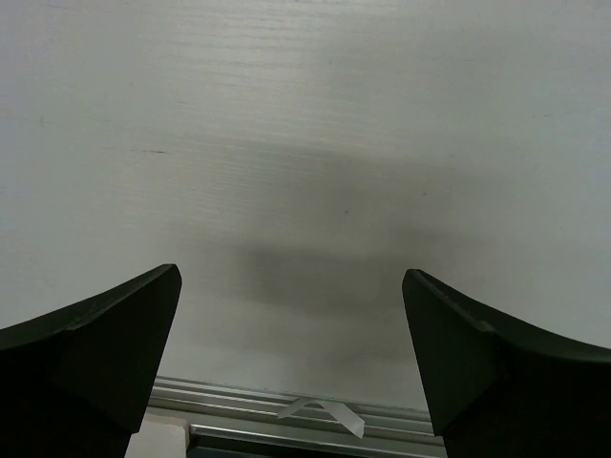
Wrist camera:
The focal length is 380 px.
How much distance lies between the spot at <271, 131> and the spot at <161, 424>, point to point?
1) 133 mm
2) 223 mm
3) 79 mm
4) 376 mm
2) 223 mm

Give me the range from the camera to the spot at <271, 131>.
1) 59 mm
2) 127 mm
3) 187 mm
4) 87 mm
3) 187 mm

Hey, which is nearer the camera, the spot at <20, 332> or the spot at <160, 59>?
1) the spot at <20, 332>
2) the spot at <160, 59>
1) the spot at <20, 332>

Next: the spot at <363, 242> or the spot at <161, 424>, which is closer to the camera?
1) the spot at <161, 424>
2) the spot at <363, 242>
2) the spot at <363, 242>

What distance separates the spot at <172, 73> from the camera?
1) 886 mm
2) 179 mm
3) 305 mm
4) 520 mm
2) 179 mm

Are the camera and the spot at <314, 75> separated by more than 100 mm?
1) No
2) Yes
2) Yes

Distance from the spot at <160, 59> to the spot at <314, 75>?
1) 74 mm
2) 44 mm
1) 74 mm

